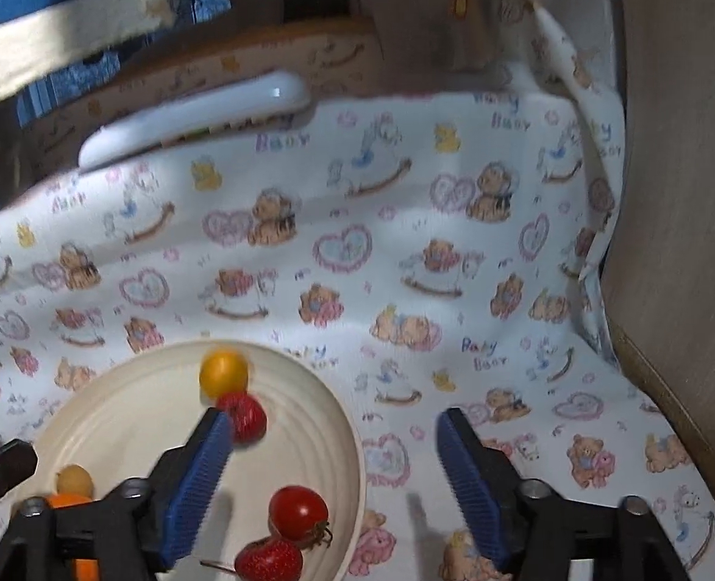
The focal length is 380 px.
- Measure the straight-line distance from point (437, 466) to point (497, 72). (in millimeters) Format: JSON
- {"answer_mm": 233}
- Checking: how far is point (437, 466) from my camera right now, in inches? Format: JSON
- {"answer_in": 6.9}
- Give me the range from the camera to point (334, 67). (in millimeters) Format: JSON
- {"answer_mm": 259}
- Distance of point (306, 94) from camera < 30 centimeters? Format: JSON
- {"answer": true}
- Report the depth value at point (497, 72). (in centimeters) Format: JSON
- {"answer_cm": 19.6}
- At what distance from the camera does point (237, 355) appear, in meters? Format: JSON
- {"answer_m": 0.198}
